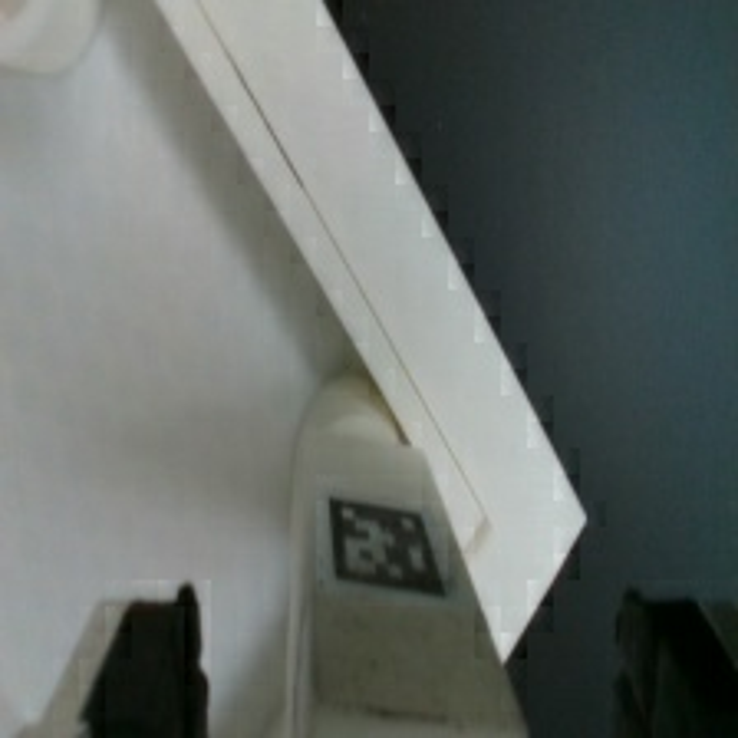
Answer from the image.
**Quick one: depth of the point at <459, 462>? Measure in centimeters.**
The point at <459, 462> sits about 14.1 cm away.

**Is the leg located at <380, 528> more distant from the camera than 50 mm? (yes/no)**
yes

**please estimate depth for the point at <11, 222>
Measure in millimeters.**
The camera is 144 mm from the point at <11, 222>.

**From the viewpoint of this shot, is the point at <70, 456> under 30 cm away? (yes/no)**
yes

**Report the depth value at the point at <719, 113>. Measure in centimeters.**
16.9 cm from the camera.

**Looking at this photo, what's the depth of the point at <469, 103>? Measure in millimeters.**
About 158 mm.

